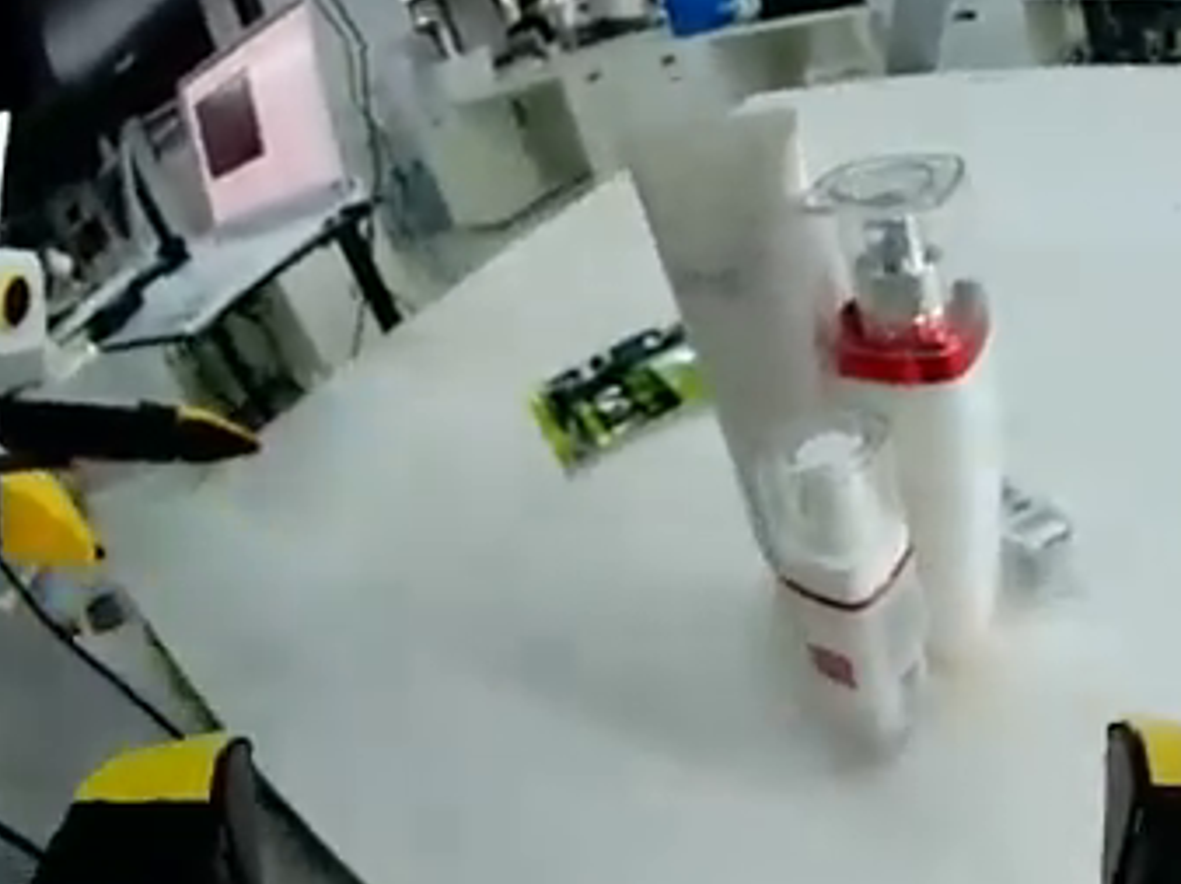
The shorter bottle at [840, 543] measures 3.5 cm across.
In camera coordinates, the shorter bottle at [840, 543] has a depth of 17.1 cm.
